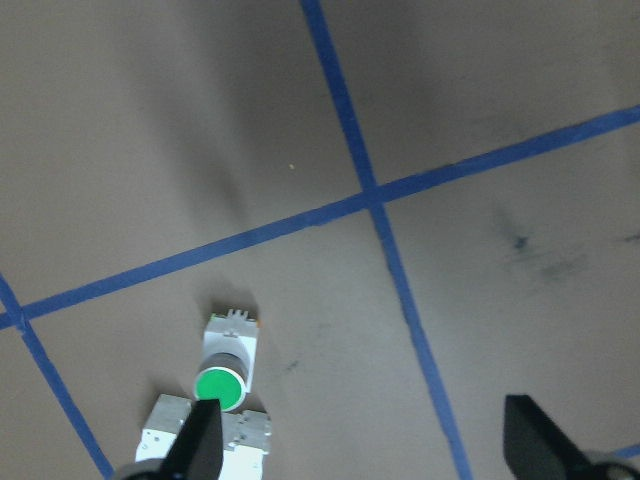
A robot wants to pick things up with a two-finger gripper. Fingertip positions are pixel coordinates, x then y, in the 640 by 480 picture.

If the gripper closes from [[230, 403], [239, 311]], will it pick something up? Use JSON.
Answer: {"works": true}

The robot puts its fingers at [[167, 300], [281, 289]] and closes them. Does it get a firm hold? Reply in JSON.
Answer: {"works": false, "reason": "misses"}

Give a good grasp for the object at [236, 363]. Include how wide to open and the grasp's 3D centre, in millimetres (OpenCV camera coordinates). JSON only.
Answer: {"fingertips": [[185, 339], [274, 368]], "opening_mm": 56, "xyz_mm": [-58, 71, 279]}

